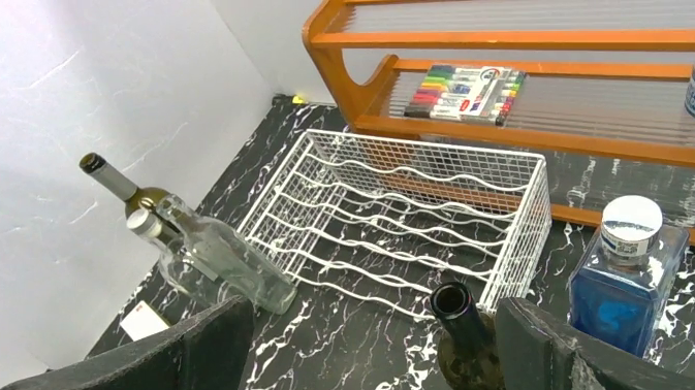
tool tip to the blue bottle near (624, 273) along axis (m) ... 0.087
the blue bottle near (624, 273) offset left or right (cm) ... right: 15.3
